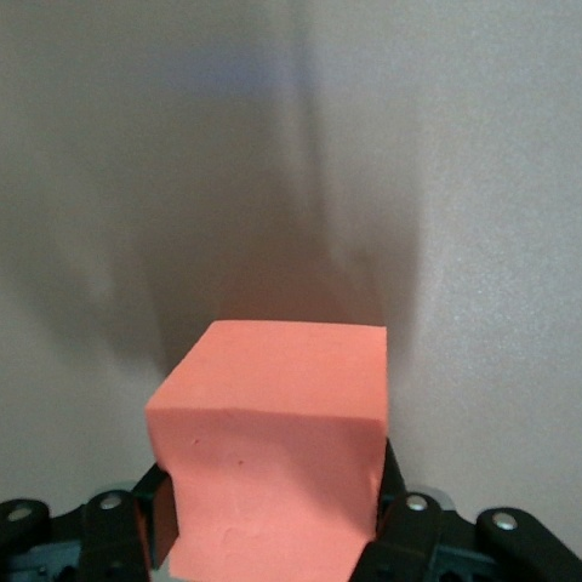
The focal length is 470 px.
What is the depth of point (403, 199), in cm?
14.7
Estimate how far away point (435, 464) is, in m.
0.181
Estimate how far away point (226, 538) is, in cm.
12.0
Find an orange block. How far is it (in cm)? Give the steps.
Location: (266, 421)
Endpoints: (154, 451), (383, 451)
Size in pixels = 383 - 154 = 229 px
True size ≈ 5.6 cm
Distance = focal length × true size / size in pixels = 470 × 5.6 / 229 = 11.5 cm
